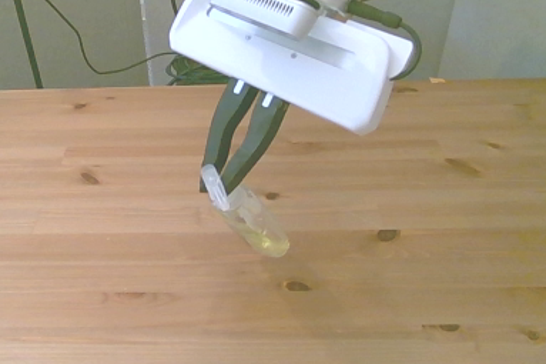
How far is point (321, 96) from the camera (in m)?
0.431
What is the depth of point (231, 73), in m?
0.481
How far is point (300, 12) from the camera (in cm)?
44.2
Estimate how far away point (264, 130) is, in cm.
47.5
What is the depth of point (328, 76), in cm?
43.1
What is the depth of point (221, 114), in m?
0.478
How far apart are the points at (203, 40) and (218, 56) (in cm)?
2.3
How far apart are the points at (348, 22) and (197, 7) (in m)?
0.137
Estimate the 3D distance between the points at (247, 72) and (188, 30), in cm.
7.2
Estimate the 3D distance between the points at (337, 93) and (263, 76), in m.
0.064
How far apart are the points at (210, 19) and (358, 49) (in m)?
0.135
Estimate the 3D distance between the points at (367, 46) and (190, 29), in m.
0.158
